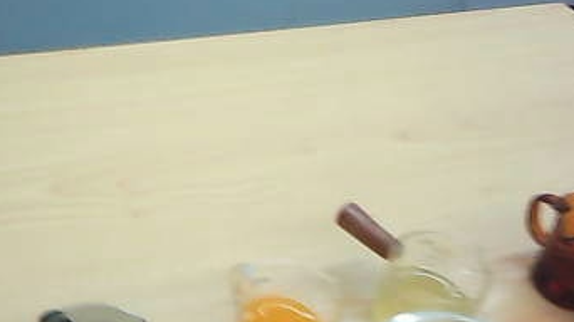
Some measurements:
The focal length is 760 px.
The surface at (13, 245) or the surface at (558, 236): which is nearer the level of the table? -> It's the surface at (13, 245).
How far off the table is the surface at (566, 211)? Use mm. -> Its height is 52 mm.
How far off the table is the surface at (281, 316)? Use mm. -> Its height is 39 mm.
